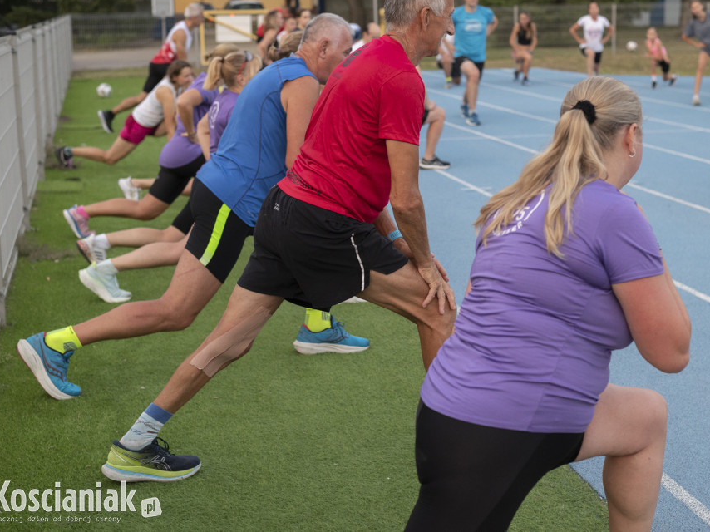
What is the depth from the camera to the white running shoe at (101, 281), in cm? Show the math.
Opposite edges: (85, 267), (129, 300)
Actual size across the view: about 39.3 cm
Apparent size = sqrt((129 - 85)^2 + (300 - 267)^2) = 55 px
Focal length: about 890 px
Depth = focal length * actual size / apparent size = 890 * 39.3 / 55 = 635.9 cm
